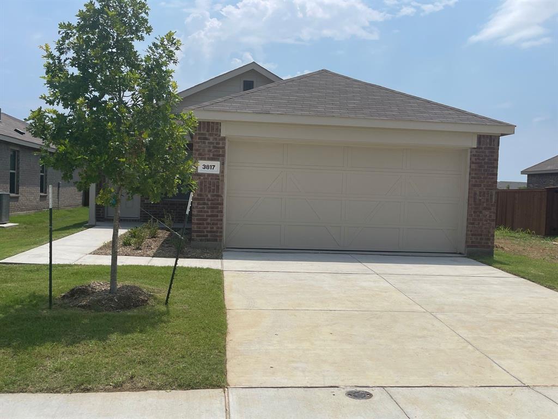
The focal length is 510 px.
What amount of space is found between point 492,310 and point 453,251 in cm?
546

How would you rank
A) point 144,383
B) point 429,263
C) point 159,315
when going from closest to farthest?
point 144,383, point 159,315, point 429,263

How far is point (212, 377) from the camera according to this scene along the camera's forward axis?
4582mm

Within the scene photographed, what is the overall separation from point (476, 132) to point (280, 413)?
973 centimetres

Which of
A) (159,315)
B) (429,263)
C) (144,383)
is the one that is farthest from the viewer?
(429,263)

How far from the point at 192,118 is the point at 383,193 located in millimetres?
6723

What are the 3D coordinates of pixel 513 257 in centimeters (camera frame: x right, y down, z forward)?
(574, 118, 1259)

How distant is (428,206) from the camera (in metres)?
12.6

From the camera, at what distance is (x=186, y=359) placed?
4.93 m

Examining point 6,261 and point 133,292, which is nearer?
point 133,292

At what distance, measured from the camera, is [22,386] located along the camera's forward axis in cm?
429

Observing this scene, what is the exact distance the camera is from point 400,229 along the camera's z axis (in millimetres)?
12625

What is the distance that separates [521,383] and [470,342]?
3.71 feet

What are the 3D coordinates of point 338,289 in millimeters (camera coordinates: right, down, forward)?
(972, 1300, 8383)

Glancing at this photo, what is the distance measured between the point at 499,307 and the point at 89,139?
618 centimetres

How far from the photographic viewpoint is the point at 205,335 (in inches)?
221

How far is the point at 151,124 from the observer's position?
256 inches

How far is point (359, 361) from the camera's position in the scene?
5223 millimetres

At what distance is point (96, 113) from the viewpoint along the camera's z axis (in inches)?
250

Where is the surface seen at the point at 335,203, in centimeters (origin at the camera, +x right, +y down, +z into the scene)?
(136, -15, 1240)

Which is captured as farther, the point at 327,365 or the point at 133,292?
the point at 133,292

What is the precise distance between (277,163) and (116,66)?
6.01 metres

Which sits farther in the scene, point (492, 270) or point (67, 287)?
point (492, 270)
